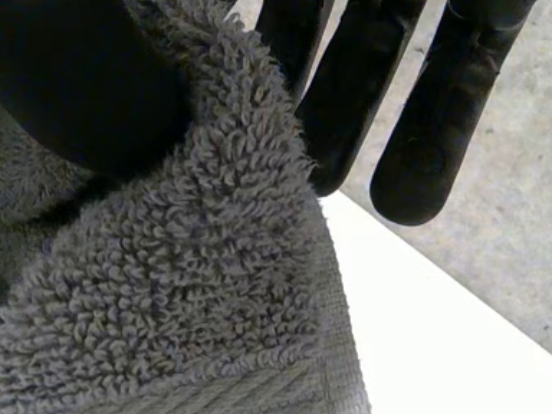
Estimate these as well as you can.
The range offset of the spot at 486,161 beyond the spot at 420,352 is 0.147 m.
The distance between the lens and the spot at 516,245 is 0.573 m.
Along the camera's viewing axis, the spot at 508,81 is 0.550 m out.
